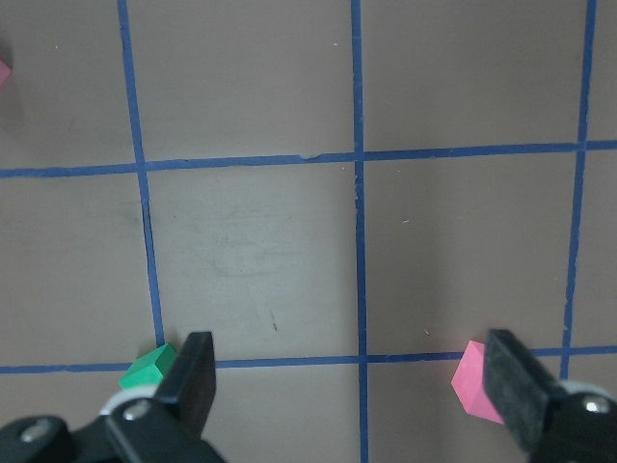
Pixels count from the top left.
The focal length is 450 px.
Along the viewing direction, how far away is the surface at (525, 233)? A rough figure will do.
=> 50 cm
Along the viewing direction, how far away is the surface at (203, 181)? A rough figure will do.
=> 50 cm
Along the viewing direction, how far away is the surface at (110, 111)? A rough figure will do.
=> 48 cm
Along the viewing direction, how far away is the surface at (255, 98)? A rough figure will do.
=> 48 cm
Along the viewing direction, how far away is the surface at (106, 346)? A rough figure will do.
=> 53 cm
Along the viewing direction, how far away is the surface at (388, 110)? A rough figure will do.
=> 48 cm
